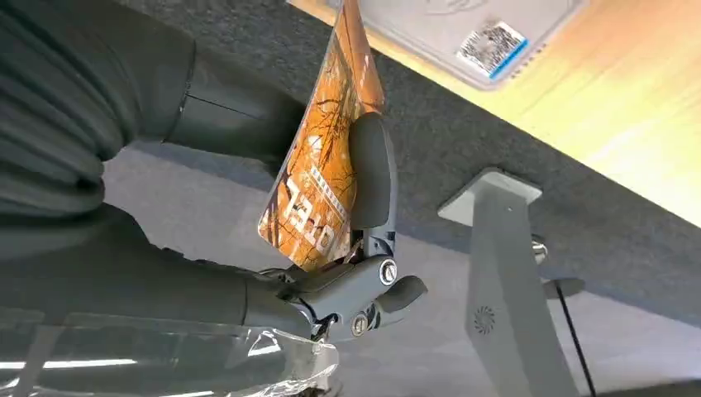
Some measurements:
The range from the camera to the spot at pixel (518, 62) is 17 cm.
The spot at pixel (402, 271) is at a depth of 200 cm.
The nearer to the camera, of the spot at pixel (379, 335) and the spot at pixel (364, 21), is the spot at pixel (364, 21).
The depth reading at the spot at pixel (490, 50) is 16 cm.
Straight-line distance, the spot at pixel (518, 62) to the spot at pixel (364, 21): 7 cm.
